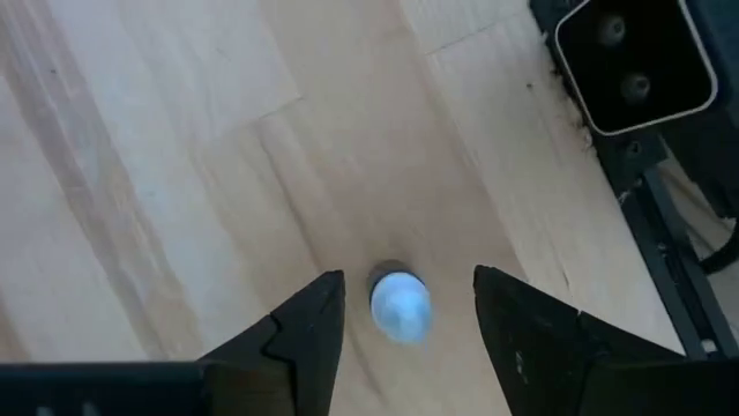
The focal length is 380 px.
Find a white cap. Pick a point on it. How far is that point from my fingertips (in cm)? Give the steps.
Where the fingertips would meet: at (407, 277), depth ≈ 11.0 cm
White cap: at (407, 321), depth ≈ 10.6 cm
Ahead = object depth - fingertip depth = 10.6 - 11.0 = -0.4 cm
Right of the fingertips ≈ 0.0 cm
Down from the fingertips ≈ 1.2 cm
Total distance = sqrt(ahead^2 + right^2 + down^2) = sqrt((-0.4)^2 + 0.0^2 + 1.2^2) = 1.3 cm
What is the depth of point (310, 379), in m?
0.070
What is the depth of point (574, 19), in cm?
11.8
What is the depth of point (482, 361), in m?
0.142
